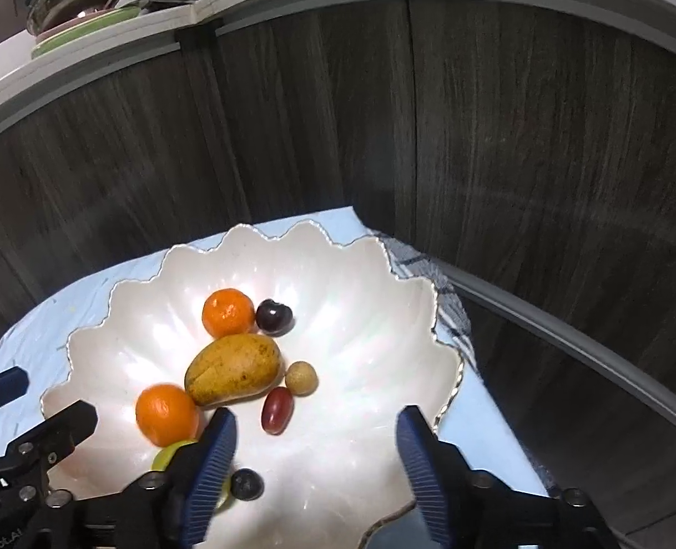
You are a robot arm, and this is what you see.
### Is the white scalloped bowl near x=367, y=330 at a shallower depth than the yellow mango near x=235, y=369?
No

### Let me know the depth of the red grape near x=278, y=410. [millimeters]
Approximately 205 millimeters

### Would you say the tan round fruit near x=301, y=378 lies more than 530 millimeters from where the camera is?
No

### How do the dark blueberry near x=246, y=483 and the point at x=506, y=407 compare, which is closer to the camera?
The dark blueberry near x=246, y=483

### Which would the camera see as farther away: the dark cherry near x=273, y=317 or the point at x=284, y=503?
The dark cherry near x=273, y=317

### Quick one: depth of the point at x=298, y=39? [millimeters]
Approximately 353 millimeters

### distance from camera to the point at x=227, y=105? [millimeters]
Approximately 526 millimeters

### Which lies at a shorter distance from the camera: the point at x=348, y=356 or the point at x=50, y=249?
The point at x=348, y=356

